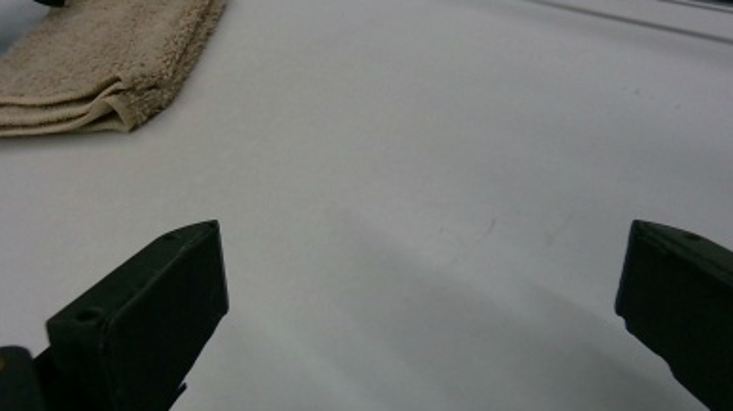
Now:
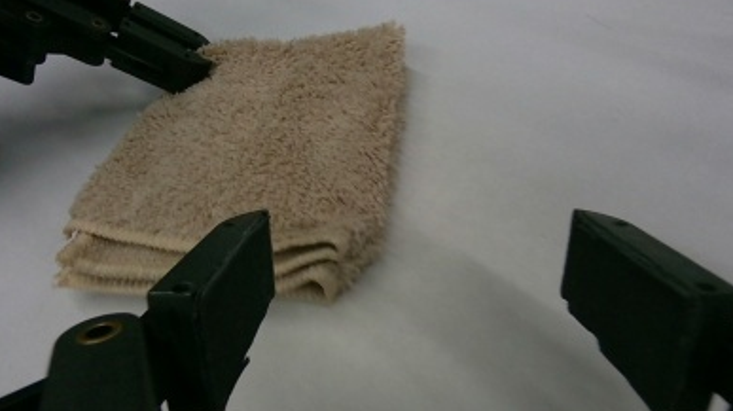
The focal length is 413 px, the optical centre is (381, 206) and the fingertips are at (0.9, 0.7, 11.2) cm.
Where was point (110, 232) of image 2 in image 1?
out of view
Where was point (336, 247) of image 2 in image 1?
[121, 79]
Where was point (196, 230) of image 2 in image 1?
[49, 91]
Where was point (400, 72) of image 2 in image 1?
out of view
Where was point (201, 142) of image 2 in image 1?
[67, 45]
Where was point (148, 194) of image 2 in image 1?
[22, 75]
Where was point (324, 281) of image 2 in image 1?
[118, 107]
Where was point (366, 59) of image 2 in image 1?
out of view
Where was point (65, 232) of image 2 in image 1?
out of view
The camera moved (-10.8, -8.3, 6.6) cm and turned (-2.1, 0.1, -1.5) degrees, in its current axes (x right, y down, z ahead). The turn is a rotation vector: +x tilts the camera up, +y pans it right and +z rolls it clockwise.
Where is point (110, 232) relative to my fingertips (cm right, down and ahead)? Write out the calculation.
In image 1: out of view, so can't triangulate
Estimated depth ≈ 15.8 cm
Right of the camera = (x - centre x) * depth / focal length = (110 - 381) * 15.8 / 413 = -10.4 cm
Down from the camera = (y - centre y) * depth / focal length = (232 - 206) * 15.8 / 413 = 1.0 cm
Offset = (right, down, depth) - fingertips = (-10.4, 1.0, 15.8) - (0.9, 0.7, 11.2) = (-11.3, 0.3, 4.6) cm
Between the fingers? no
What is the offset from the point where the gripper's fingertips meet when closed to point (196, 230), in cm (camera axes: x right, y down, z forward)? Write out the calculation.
In image 1: (49, 91)
Lens distortion: small
Corrected for the turn = (49, 91) rotated by (2.1, -0.1, 1.5) degrees = (47, 66)
Disparity in y = 66 - 230 = -164 px
Pixels from centre = 66 - 206 = -140 px
Depth = (focal length * move down - pixels from centre * move ahead) / disparity = (413 * (-8.3) - (-140) * 6.6) / (-164) = (-3427.9 - (-924)) / (-164) = -2503.9 / (-164) = 15.3 cm
Right of the camera = (x - centre x) * depth / focal length = (196 - 381) * 15.3 / 413 = -6.9 cm
Down from the camera = (y - centre y) * depth / focal length = (230 - 206) * 15.3 / 413 = 0.9 cm
Offset = (right, down, depth) - fingertips = (-6.9, 0.9, 15.3) - (0.9, 0.7, 11.2) = (-7.8, 0.2, 4.1) cm
Between the fingers? no
